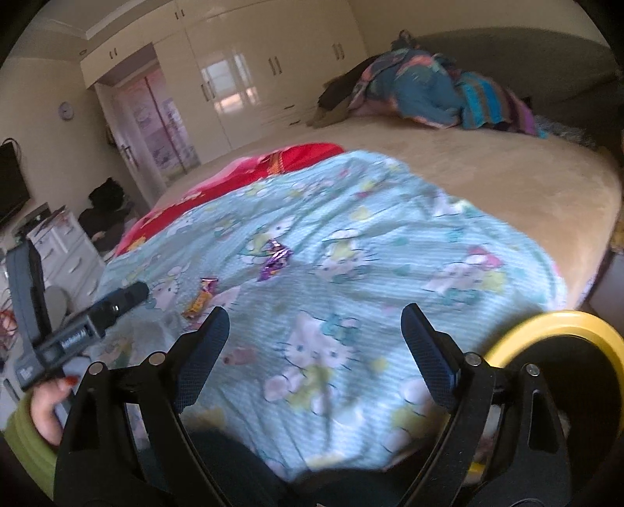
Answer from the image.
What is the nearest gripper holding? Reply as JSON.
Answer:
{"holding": null}
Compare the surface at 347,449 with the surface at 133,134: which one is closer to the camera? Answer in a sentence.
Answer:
Comparing how far the surface at 347,449 and the surface at 133,134 are from the camera, the nearer is the surface at 347,449.
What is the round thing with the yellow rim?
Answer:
It looks like a bin or bucket with a dark inside.
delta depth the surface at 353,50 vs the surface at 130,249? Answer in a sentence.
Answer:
The difference in camera distance, the surface at 353,50 minus the surface at 130,249, is 1541 mm.
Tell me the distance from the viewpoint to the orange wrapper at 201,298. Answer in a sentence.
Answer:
Relative to the camera, the orange wrapper at 201,298 sits at a depth of 340 mm.
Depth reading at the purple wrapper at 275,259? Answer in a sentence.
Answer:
Measured from the camera, the purple wrapper at 275,259 is 374 mm away.
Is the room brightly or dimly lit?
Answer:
The room is fairly dimly lit, with some daylight reflecting off the cupboards.
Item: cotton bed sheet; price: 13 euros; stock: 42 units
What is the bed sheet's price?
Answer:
The bed sheet's price is 13 euros.
